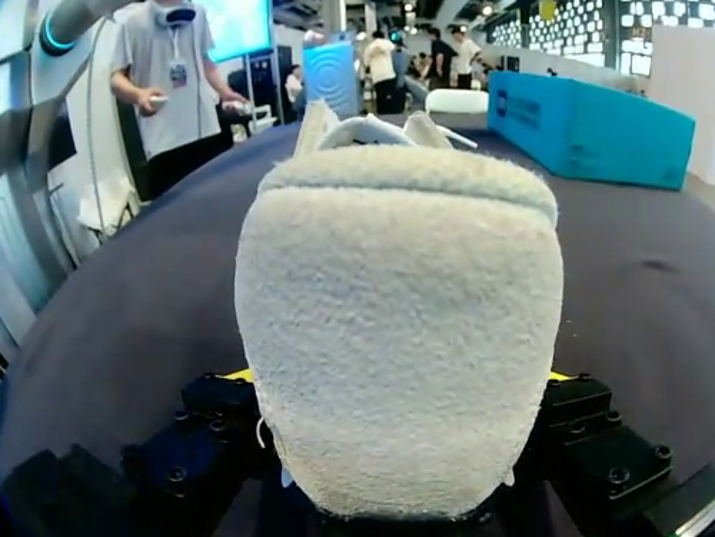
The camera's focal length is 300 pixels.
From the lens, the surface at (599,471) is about 3.6 centimetres away.
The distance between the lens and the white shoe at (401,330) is 5.0 centimetres.
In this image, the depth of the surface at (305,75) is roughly 270.4 centimetres.
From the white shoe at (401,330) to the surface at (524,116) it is 50.7 centimetres.
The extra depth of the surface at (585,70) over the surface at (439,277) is 367.2 centimetres.
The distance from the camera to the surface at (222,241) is 27.6 centimetres.
